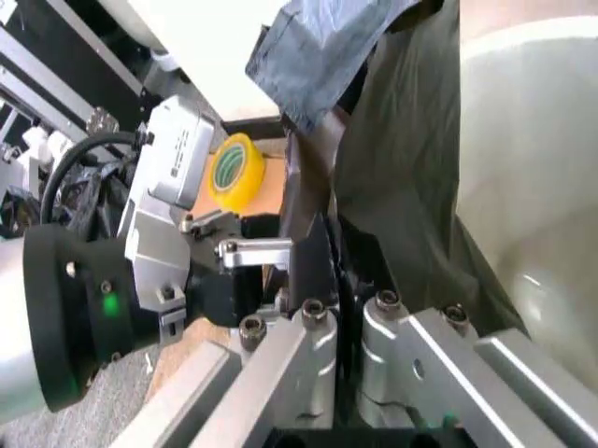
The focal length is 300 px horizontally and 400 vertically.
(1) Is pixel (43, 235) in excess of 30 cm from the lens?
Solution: No.
